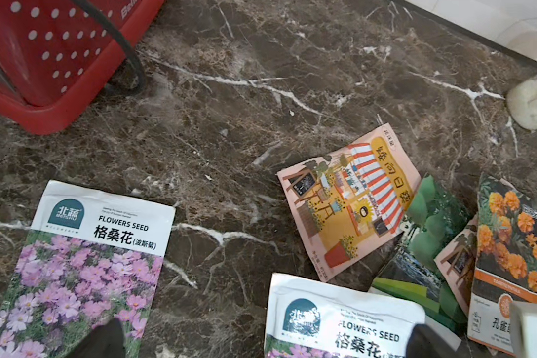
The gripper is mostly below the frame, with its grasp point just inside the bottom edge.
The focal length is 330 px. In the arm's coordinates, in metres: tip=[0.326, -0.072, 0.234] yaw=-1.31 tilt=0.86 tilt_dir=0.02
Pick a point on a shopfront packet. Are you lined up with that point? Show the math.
Shopfront packet: at (350, 210)
Where the gripper would land if it went straight down: (194, 309)
Offset right in the picture ≈ 0.160 m
Offset up in the picture ≈ 0.089 m
Picture right, in the arm's axes = (cos(yaw), sin(yaw)) = (cos(-1.31), sin(-1.31)) = (0.258, -0.966)
Picture up, in the arm's axes = (-sin(yaw), cos(yaw)) = (0.966, 0.258)
Move = offset right × picture right + offset up × picture up = 0.160 × (0.258, -0.966) + 0.089 × (0.966, 0.258) = (0.127, -0.132) m
New position = tip + move = (0.326, -0.072) + (0.127, -0.132) = (0.453, -0.204) m
Length of the move = √(0.127² + (-0.132)²) = 0.183 m
Lined up (within 0.02 m)? 0.183 ≥ 0.02, so no
